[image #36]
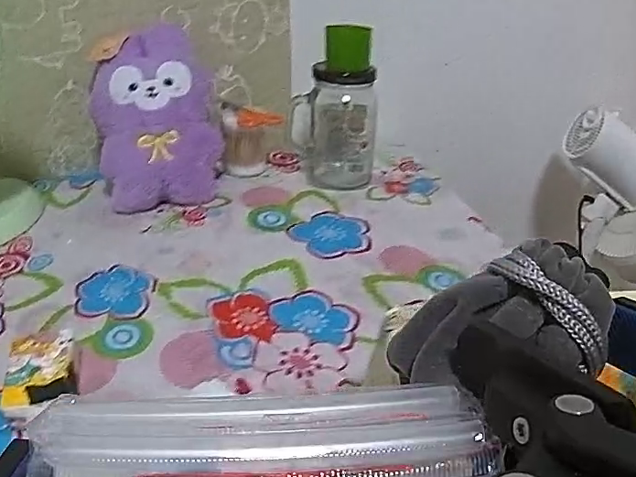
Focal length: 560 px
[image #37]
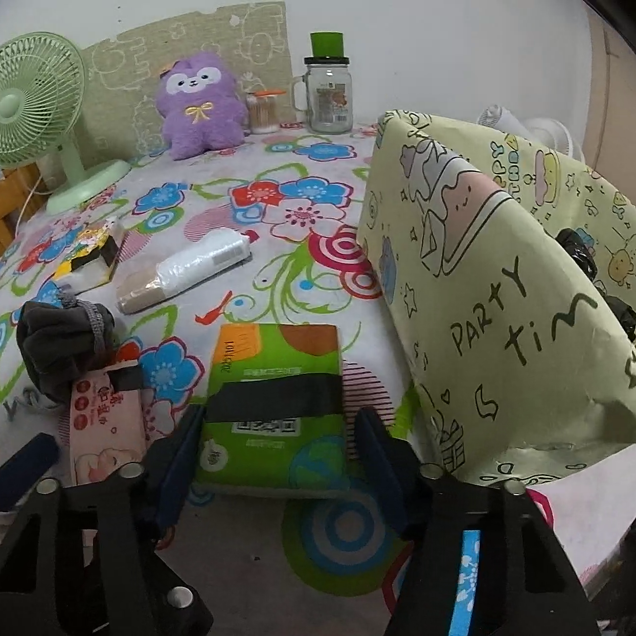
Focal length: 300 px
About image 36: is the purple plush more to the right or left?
Left
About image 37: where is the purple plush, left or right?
Left
